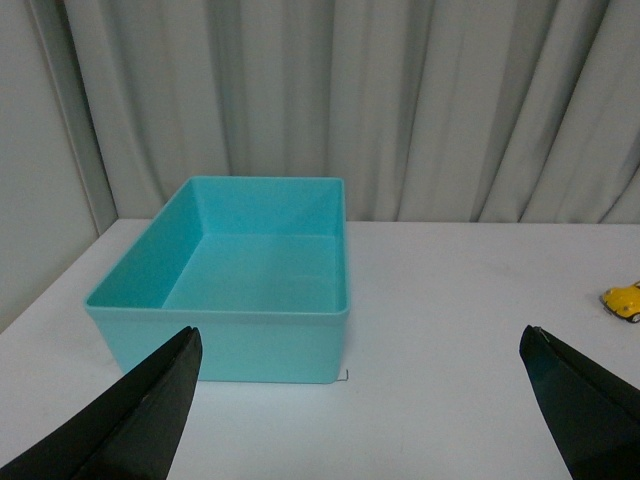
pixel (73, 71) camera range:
55.2 centimeters
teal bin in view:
yep
